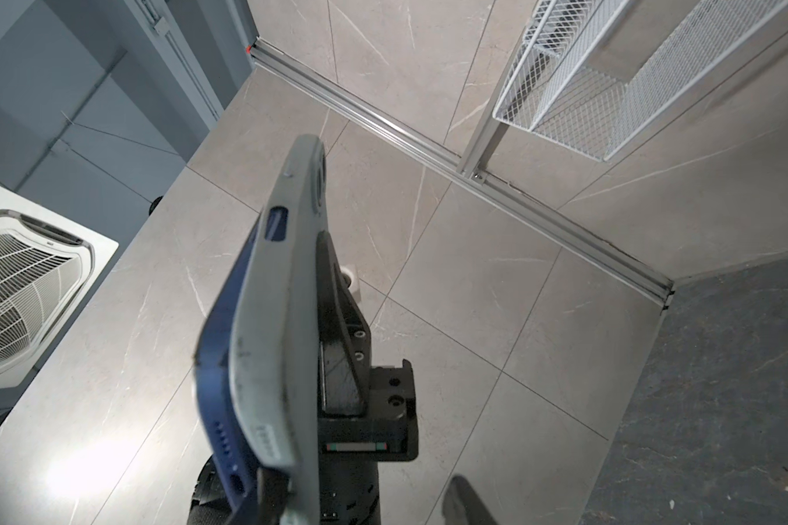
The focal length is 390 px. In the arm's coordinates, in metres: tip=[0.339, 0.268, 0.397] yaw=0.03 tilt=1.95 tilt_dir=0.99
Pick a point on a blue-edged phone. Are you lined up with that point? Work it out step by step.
Blue-edged phone: pixel (233, 458)
Where the gripper would land if it went straight down: (358, 492)
Gap right in the image ~ -0.006 m
Gap up in the image ~ -0.014 m, ignoring height (the point only appears above the landing spot because of the viewpoint)
Image right, in the arm's axes = (cos(yaw), sin(yaw)) = (cos(0.03), sin(0.03)) = (1.000, 0.030)
Image up, in the arm's axes = (-sin(yaw), cos(yaw)) = (-0.030, 1.000)
Move = gap right * image right + gap up * image up = -0.006 * (1.000, 0.030) + (-0.014) * (-0.030, 1.000) = (-0.006, -0.014) m
Target = tip + move = (0.339, 0.268) + (-0.006, -0.014) = (0.333, 0.254) m
Length of the move = sqrt((-0.006)**2 + (-0.014)**2) = 0.015 m
Lined up (within 0.02 m)? 0.015 < 0.02, so yes
